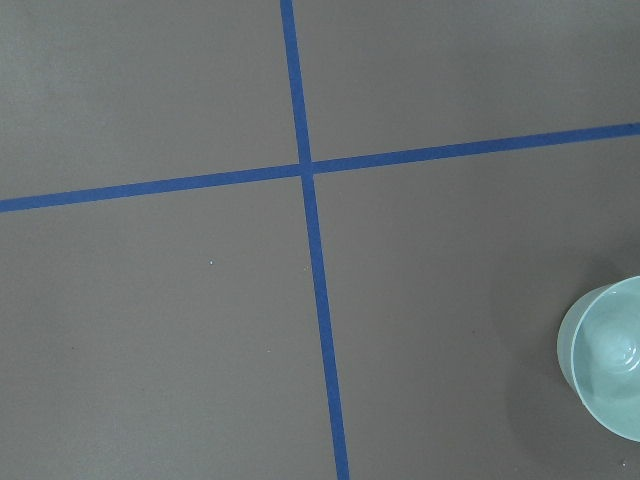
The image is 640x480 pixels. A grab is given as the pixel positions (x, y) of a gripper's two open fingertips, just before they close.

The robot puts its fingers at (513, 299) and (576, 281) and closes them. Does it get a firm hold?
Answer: No

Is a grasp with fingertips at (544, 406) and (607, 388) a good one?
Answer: No

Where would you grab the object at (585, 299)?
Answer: [[539, 323], [579, 336]]

